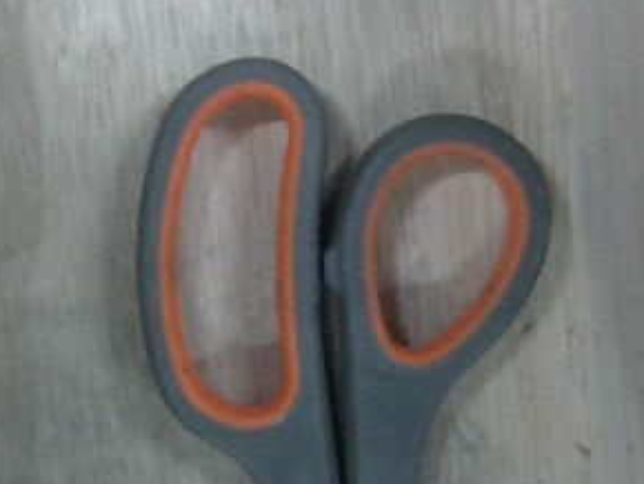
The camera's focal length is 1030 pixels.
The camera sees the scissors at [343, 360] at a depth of 19.5cm.
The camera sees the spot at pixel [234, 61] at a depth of 19.1cm.
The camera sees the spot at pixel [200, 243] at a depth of 19.9cm.
